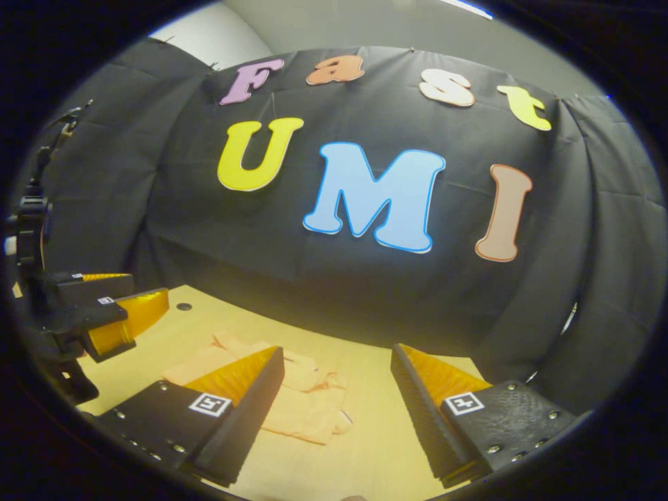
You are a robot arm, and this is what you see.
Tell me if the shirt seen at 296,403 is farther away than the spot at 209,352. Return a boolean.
false
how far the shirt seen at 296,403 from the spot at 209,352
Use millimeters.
Best guess: 244mm.
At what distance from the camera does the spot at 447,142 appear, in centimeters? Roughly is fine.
Estimated at 48cm.
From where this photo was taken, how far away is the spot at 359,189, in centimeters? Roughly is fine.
Estimated at 55cm.
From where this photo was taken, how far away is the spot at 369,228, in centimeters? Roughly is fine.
It's about 56cm away.
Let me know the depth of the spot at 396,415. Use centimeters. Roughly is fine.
That's 32cm.
